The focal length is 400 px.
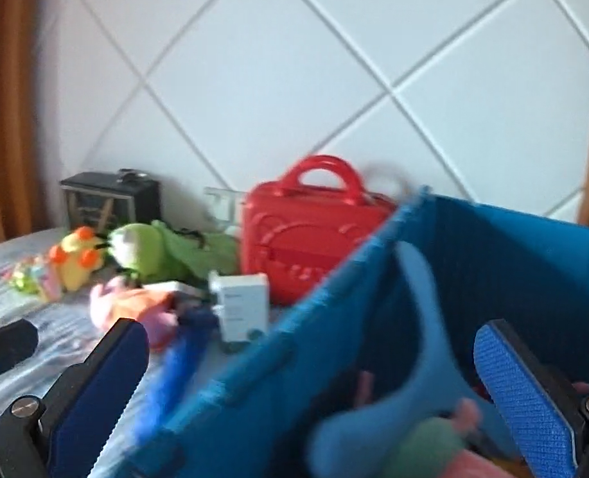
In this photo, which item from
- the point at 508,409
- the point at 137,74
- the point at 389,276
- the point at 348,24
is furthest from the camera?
the point at 137,74

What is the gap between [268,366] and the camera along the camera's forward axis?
212mm

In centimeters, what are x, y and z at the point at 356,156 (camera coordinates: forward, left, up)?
(79.6, -12.7, 17.0)

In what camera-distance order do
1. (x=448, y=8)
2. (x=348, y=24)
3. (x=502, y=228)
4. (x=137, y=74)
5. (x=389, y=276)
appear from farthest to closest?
1. (x=137, y=74)
2. (x=348, y=24)
3. (x=448, y=8)
4. (x=502, y=228)
5. (x=389, y=276)

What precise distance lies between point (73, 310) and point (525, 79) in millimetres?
1013

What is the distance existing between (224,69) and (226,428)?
0.79m

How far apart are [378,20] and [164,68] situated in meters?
0.50

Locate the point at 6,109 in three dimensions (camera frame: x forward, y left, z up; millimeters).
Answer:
(908, 872, 363)

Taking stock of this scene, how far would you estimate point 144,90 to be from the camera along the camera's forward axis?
878mm

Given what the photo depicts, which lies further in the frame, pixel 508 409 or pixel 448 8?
pixel 448 8

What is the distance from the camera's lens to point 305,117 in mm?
796

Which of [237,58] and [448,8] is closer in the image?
[448,8]

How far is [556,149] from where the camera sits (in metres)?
0.66

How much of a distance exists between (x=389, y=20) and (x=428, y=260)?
471 millimetres

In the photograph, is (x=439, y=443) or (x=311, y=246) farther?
(x=311, y=246)

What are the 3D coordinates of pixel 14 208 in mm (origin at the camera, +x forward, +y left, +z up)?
(1030, 894, 75)

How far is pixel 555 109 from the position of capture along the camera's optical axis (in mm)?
635

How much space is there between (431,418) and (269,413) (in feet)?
0.45

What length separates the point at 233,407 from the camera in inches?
7.36

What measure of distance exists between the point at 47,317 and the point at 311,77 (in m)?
0.72

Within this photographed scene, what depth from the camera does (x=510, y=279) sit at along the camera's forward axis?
0.53m

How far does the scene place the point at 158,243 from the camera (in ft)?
2.46

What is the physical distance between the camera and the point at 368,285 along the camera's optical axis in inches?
13.08
